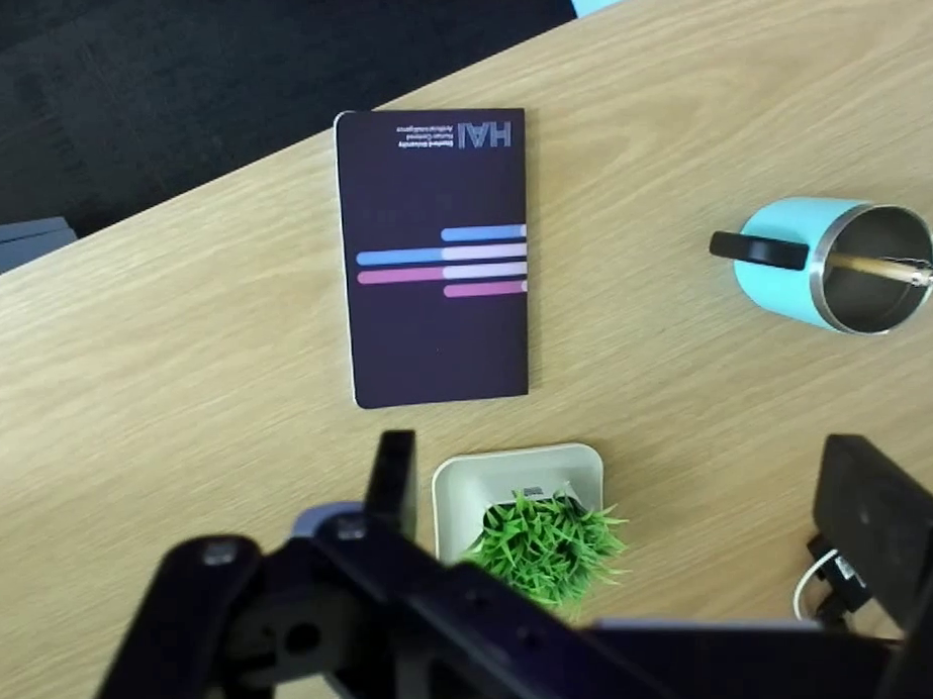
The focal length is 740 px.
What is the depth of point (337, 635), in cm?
11.6
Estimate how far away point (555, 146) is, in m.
0.547
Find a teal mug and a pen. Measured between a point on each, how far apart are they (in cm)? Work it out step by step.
Teal mug: pixel (787, 290), depth: about 52.0 cm
Pen: pixel (884, 269), depth: about 50.5 cm
Difference in the image plane: about 6.1 cm
Depth difference = 52.0 - 50.5 = 1.5 cm
Total distance = sqrt(difference in the image plane^2 + depth difference^2) = sqrt(6.1^2 + 1.5^2) = 6.3 cm
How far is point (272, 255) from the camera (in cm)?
52.6
